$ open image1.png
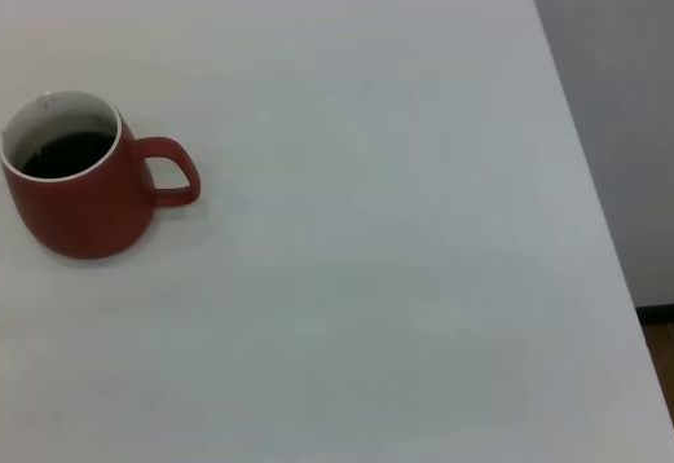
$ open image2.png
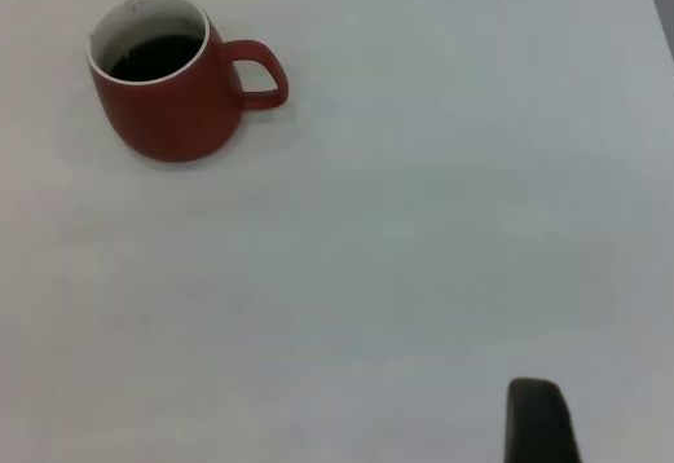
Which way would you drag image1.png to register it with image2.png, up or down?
Up.
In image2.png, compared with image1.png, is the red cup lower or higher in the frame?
Higher.
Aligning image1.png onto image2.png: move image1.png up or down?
Up.
